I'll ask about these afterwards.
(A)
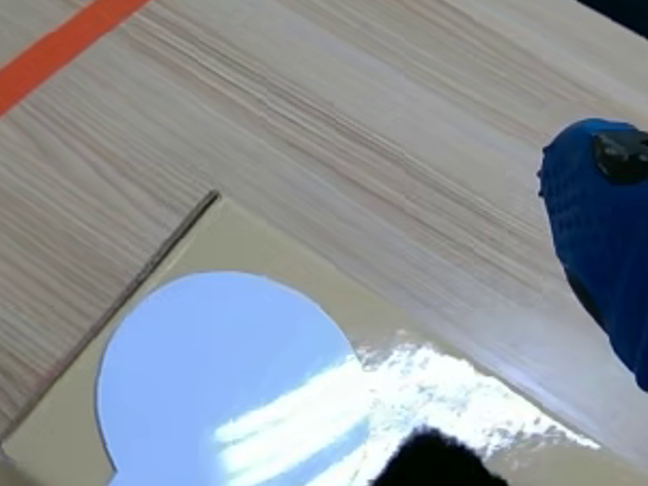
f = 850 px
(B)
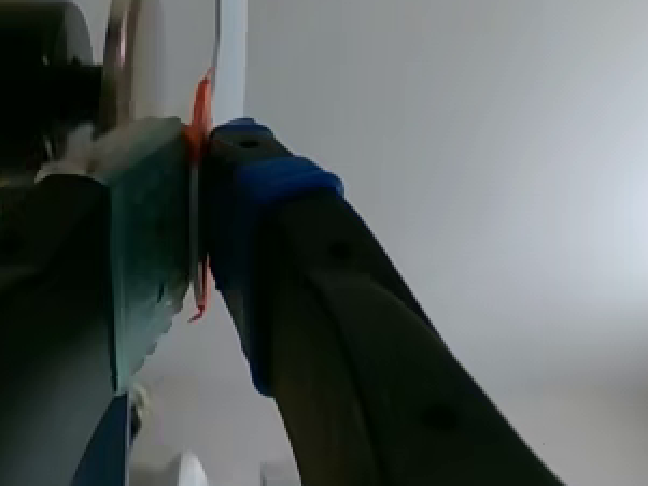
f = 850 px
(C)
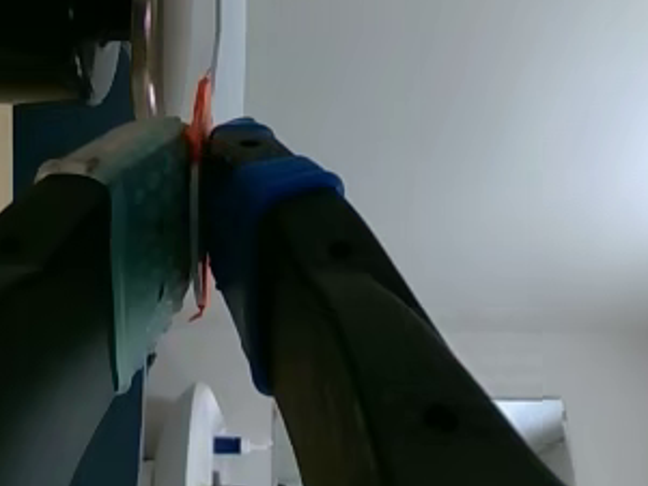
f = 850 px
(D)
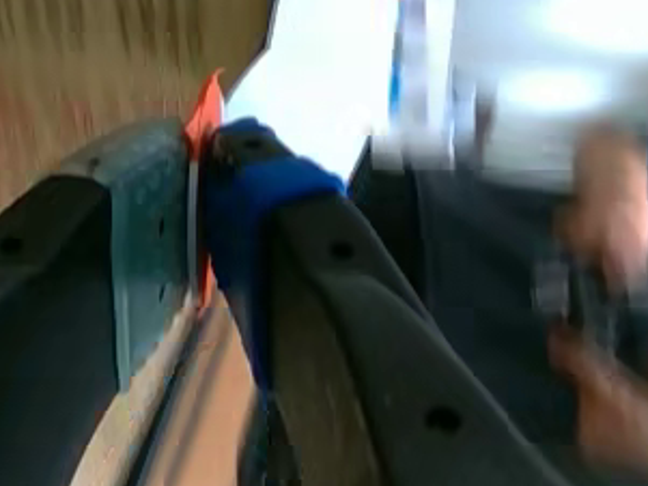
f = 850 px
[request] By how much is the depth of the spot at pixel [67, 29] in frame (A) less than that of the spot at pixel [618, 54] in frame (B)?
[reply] 97.0 cm
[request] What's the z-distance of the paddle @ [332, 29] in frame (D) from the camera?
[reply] Approximately 16.4 cm
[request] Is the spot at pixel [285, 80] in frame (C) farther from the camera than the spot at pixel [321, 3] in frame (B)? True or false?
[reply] True
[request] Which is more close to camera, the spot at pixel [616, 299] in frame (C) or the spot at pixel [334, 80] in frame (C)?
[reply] The spot at pixel [334, 80] in frame (C)
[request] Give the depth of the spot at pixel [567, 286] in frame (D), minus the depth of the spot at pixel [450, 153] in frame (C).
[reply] -76.0 cm
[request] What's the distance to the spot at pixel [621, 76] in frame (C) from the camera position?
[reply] Approximately 155.2 cm
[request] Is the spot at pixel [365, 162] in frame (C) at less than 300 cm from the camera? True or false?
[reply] True
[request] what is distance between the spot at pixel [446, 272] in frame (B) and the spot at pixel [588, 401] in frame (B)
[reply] Approximately 103.4 cm
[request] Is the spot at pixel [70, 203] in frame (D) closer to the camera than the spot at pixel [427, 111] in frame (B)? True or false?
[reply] True
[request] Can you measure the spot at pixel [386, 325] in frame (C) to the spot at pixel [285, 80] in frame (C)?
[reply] Approximately 150.1 cm
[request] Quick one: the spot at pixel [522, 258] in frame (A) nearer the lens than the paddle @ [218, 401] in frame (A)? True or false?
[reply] False
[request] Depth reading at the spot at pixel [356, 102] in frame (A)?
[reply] Approximately 43.2 cm
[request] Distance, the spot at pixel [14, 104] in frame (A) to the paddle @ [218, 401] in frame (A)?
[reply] Approximately 22.2 cm
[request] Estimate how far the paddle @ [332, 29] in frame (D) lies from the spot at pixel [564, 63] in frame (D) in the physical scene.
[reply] Approximately 295.5 cm
